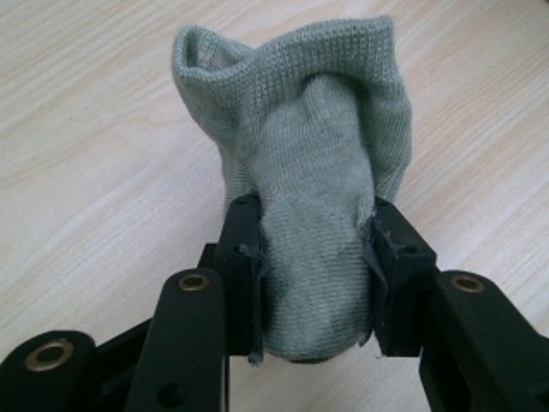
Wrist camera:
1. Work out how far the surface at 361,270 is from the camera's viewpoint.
It's about 8.8 cm away.
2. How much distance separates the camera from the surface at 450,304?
Close to 6.5 cm.
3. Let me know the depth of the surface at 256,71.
It's roughly 9.2 cm from the lens.
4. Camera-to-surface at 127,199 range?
Somewhere near 17.0 cm.
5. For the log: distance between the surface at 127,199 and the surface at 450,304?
That's roughly 14.5 cm.
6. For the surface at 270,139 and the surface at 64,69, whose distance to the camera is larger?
The surface at 64,69 sits farther back.
